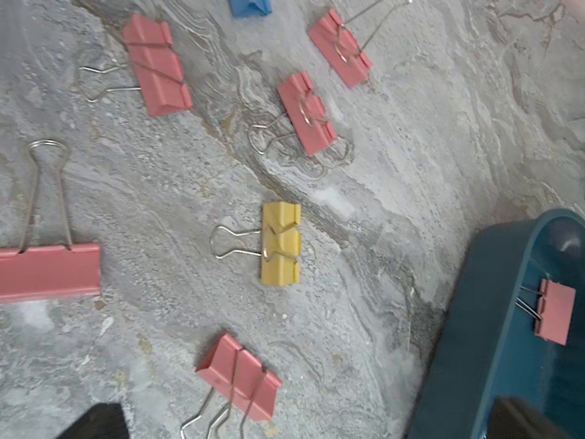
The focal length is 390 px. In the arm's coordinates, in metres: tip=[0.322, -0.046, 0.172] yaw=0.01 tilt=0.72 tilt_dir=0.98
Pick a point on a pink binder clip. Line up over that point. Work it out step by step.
Pink binder clip: pixel (58, 271)
Where the gripper would land: (192, 309)
Gap right in the image ≈ -0.069 m
Gap up in the image ≈ 0.026 m
Image right, in the arm's axes = (cos(yaw), sin(yaw)) = (cos(0.01), sin(0.01)) = (1.000, 0.010)
Image up, in the arm's axes = (-sin(yaw), cos(yaw)) = (-0.010, 1.000)
Move = gap right × image right + gap up × image up = -0.069 × (1.000, 0.010) + 0.026 × (-0.010, 1.000) = (-0.069, 0.025) m
Target = tip + move = (0.322, -0.046) + (-0.069, 0.025) = (0.253, -0.021) m
Distance to move = √((-0.069)² + 0.025²) = 0.073 m
Already lined up (within 0.02 m)? 0.073 ≥ 0.02, so no
